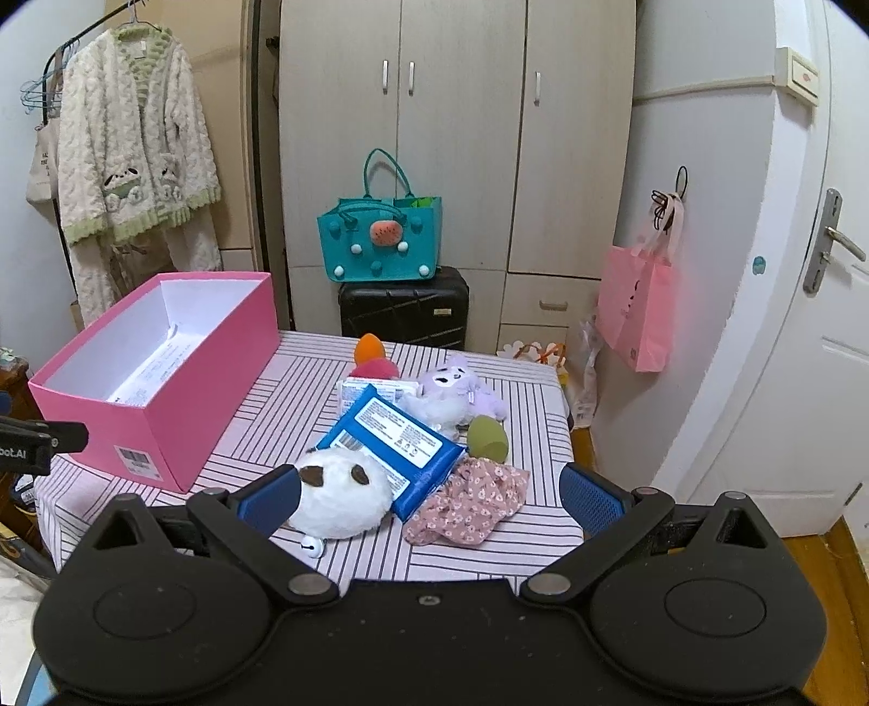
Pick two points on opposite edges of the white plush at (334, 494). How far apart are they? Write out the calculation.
Actual size ≈ 7.6 cm
Edge pixels: (311, 449), (356, 536)
Size in the image = √((356 - 311)² + (536 - 449)²) = 98 px
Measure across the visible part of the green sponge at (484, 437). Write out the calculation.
Actual size ≈ 4.2 cm
Edge pixels: (467, 433), (508, 443)
Size in the image = √((508 - 467)² + (443 - 433)²) = 42 px
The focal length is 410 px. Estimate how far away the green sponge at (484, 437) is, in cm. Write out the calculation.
Distance from the camera = focal length · actual size / size in the image = 410 · 4.2 / 42 = 41.0 cm
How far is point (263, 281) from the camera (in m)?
0.479
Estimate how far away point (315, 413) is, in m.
0.447
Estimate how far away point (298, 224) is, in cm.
113.7
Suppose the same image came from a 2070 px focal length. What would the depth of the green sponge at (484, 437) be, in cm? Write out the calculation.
Distance from the camera = focal length · actual size / size in the image = 2070 · 4.2 / 42 = 207.0 cm
